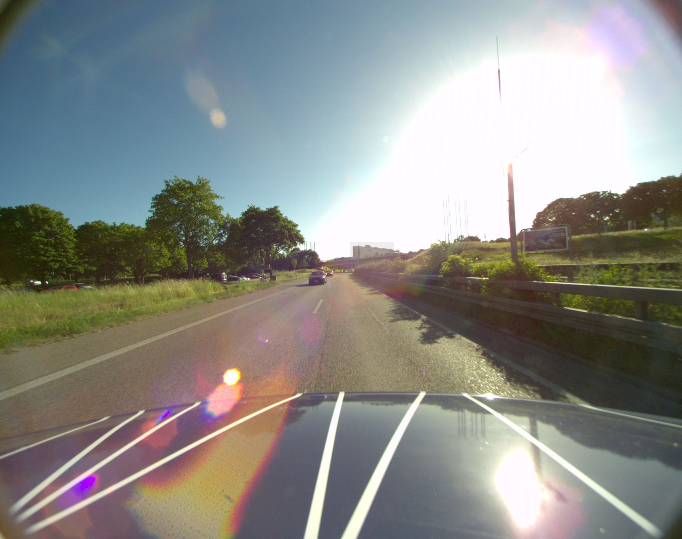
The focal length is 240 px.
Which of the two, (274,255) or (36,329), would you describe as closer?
(36,329)

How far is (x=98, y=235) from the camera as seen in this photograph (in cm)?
3977

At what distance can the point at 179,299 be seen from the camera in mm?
14433

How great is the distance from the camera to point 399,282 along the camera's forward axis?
48.2ft

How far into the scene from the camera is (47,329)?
6.73m

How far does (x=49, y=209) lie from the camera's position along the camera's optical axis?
45.8m

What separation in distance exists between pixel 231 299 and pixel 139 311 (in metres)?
5.70

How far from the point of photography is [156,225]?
2585cm

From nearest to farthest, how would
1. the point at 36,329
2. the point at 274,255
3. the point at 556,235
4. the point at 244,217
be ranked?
the point at 36,329
the point at 244,217
the point at 274,255
the point at 556,235

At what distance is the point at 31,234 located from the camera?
44222mm

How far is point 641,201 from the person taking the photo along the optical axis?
5198cm

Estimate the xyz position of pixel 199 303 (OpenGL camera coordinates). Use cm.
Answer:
(-741, -164, -1240)

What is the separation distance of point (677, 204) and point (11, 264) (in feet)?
407

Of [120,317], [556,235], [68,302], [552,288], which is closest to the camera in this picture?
[552,288]

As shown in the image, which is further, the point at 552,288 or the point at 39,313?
the point at 39,313

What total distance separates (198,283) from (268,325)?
14.8 metres

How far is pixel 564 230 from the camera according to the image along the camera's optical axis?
5161 centimetres

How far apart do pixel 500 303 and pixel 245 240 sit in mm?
35621

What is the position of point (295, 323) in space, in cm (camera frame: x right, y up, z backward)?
(-150, -165, -766)

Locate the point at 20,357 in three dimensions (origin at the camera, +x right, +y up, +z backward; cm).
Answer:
(-706, -186, -525)

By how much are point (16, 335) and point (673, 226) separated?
93216mm

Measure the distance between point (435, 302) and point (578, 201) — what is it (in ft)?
283

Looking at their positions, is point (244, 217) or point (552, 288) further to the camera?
point (244, 217)
